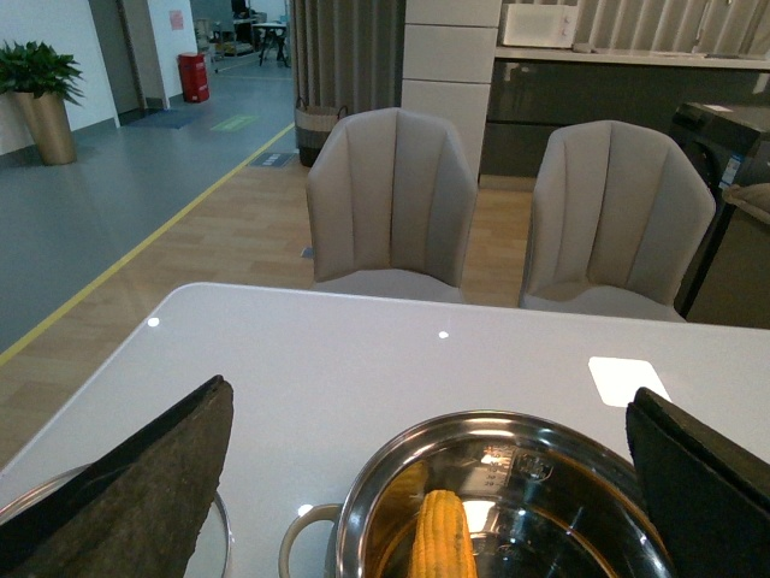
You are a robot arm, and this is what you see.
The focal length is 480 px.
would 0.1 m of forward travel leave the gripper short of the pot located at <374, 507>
yes
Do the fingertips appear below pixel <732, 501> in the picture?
no
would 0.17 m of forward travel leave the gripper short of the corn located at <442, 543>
no
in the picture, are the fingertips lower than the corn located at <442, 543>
no
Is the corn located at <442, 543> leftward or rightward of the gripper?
right
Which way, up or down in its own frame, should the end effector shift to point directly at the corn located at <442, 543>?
down
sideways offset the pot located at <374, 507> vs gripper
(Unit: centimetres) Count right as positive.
-1.5
